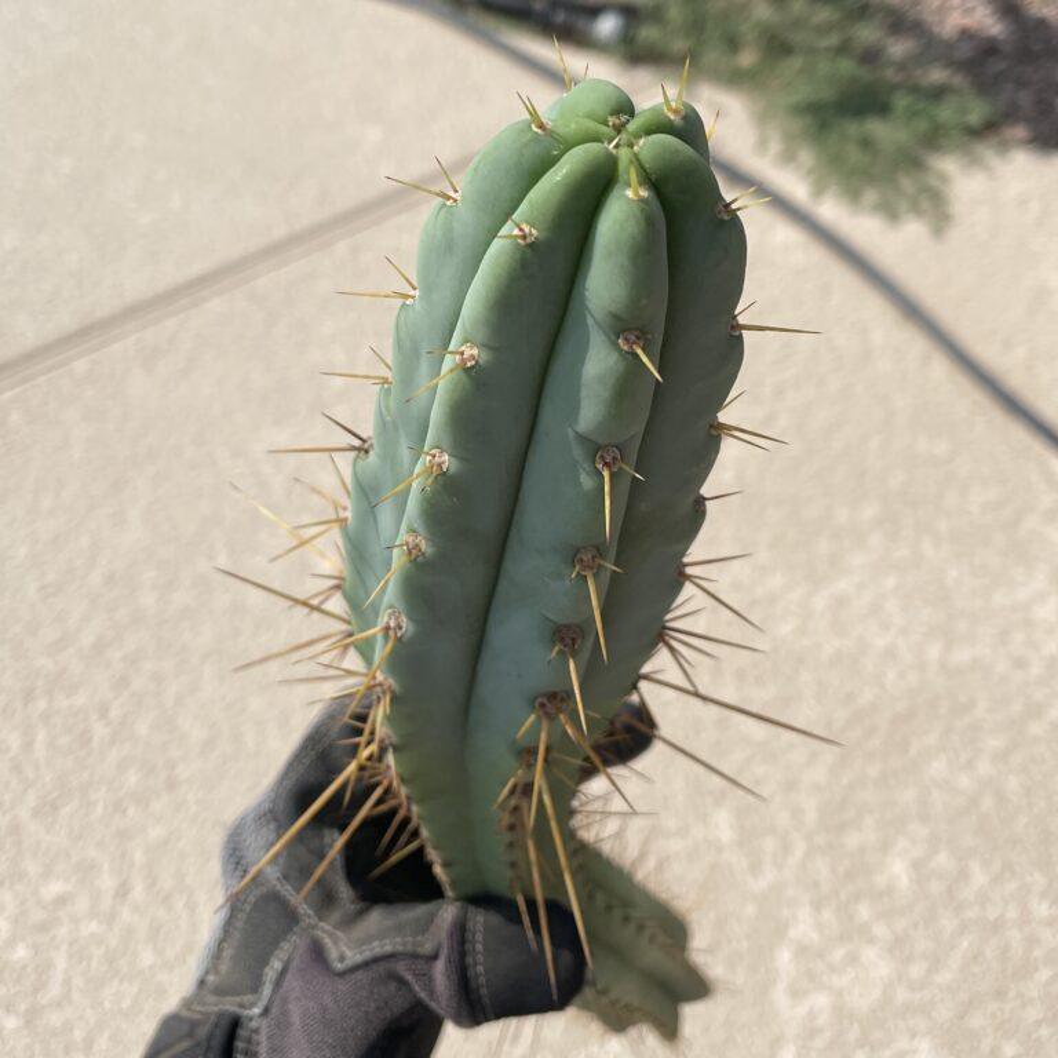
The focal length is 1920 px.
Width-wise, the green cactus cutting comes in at 8 cm.
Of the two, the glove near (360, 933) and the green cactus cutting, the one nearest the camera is the green cactus cutting.
